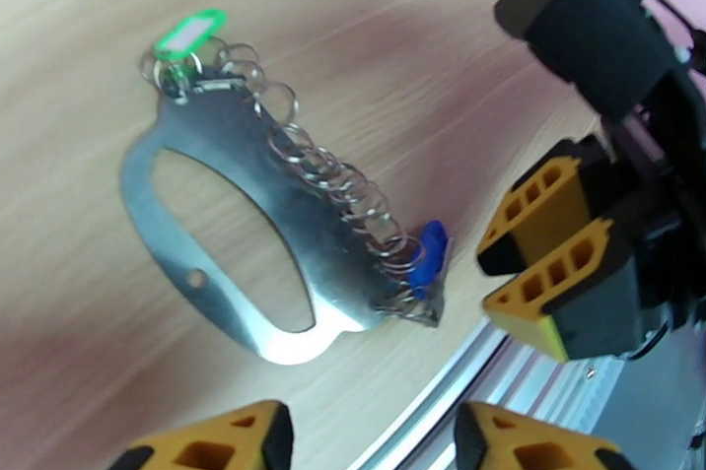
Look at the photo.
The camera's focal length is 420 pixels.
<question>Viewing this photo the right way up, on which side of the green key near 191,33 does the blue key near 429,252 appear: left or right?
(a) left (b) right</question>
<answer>b</answer>
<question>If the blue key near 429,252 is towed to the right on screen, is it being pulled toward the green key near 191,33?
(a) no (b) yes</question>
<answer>a</answer>
